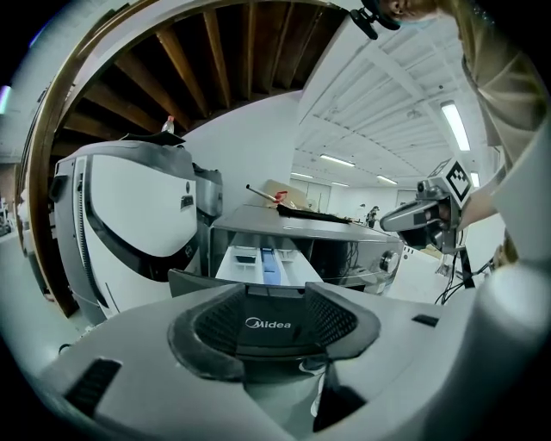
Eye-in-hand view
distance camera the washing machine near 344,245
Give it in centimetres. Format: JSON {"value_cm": 26.6}
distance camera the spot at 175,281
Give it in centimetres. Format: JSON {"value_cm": 9.6}
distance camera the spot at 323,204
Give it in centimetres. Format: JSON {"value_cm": 506.1}
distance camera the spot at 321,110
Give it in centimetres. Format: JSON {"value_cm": 181.1}
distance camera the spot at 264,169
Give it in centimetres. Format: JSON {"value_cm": 158.1}
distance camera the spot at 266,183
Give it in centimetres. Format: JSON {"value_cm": 161.7}
